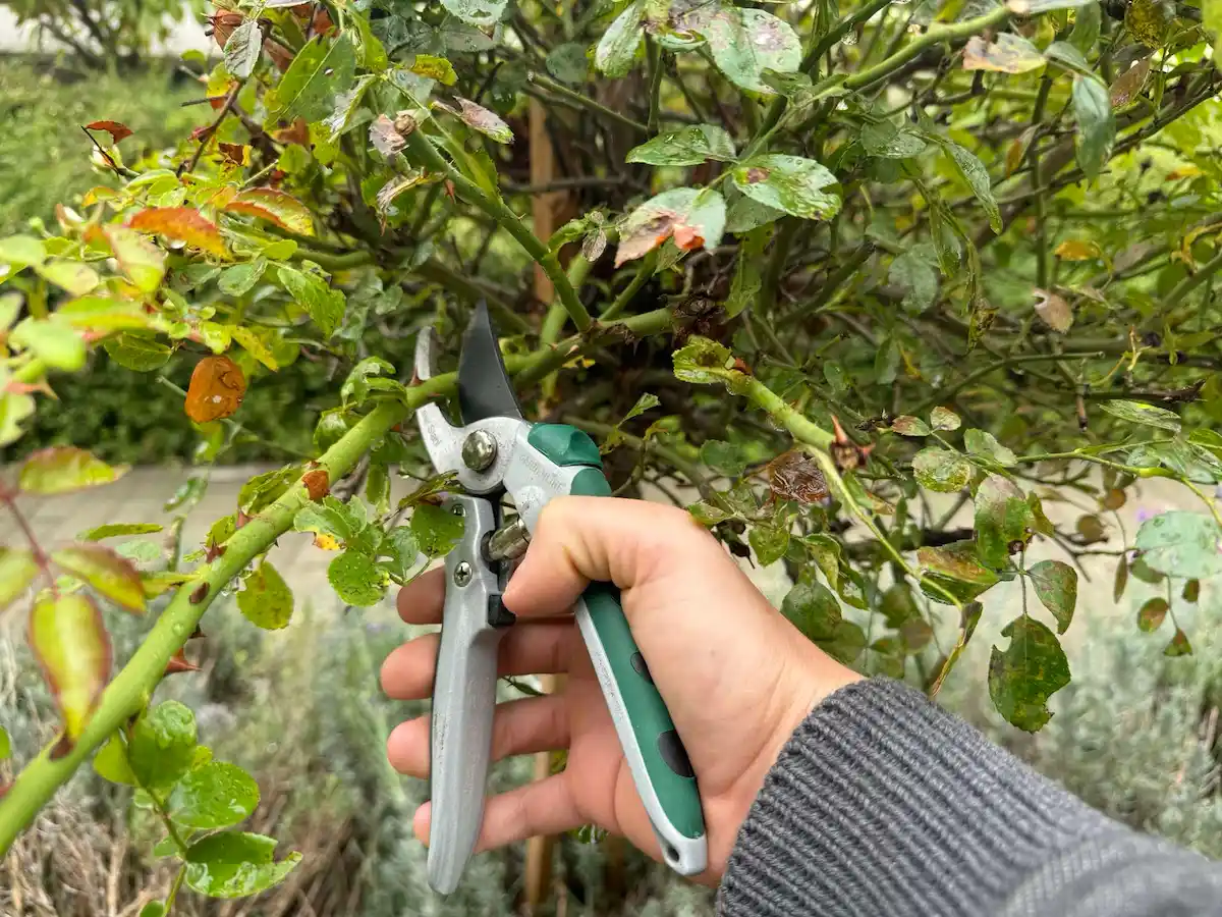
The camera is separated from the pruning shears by 416 millimeters.
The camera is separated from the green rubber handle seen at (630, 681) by 366 millimeters.
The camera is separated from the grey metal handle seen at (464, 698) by 419 millimeters.
